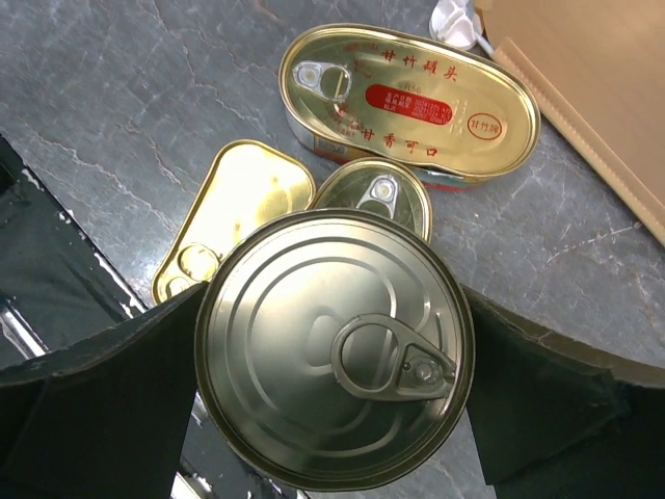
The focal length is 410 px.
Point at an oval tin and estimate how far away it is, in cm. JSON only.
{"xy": [368, 90], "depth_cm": 22.5}
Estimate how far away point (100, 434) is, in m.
0.08
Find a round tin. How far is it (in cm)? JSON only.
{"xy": [334, 348], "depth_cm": 10.6}
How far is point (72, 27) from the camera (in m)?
0.26
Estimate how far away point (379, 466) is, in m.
0.10
